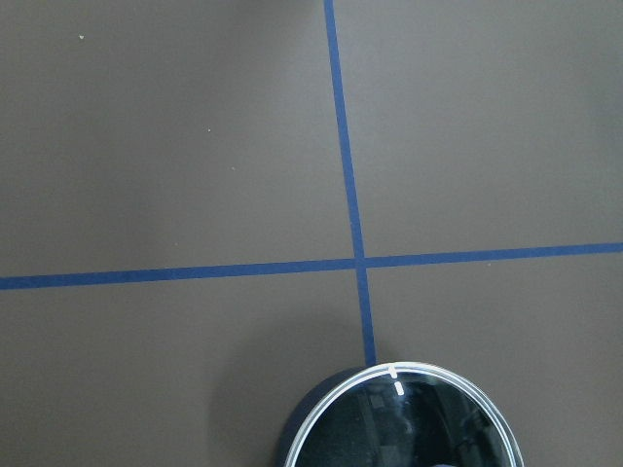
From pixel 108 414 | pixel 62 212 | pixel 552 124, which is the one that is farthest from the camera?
pixel 552 124

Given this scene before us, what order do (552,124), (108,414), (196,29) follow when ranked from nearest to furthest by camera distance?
(108,414)
(196,29)
(552,124)

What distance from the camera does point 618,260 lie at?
0.479m

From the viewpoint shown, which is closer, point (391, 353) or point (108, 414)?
point (108, 414)

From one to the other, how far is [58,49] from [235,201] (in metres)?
0.213

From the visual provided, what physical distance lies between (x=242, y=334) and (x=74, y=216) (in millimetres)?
173

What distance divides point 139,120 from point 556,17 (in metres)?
0.494

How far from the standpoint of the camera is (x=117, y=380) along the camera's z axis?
1.175 ft

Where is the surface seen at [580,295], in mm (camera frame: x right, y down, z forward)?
(275, 61, 460)

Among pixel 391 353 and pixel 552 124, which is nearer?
pixel 391 353

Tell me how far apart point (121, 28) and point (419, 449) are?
464mm

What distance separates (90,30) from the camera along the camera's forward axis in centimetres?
42.0

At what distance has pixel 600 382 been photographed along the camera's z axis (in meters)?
0.442

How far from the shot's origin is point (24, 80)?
39.7 cm

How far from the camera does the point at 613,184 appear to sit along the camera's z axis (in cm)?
50.0

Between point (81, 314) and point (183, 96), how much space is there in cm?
21.3

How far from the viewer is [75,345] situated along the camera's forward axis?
0.358m

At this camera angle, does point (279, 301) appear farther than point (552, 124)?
No

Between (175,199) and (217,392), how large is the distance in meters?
0.169

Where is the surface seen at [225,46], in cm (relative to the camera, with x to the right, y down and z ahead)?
(-8.5, -18.6, 44.3)

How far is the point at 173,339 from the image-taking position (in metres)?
0.373

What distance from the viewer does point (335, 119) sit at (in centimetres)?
45.0

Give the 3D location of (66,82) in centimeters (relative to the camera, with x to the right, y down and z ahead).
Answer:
(-22.0, -13.8, 40.4)
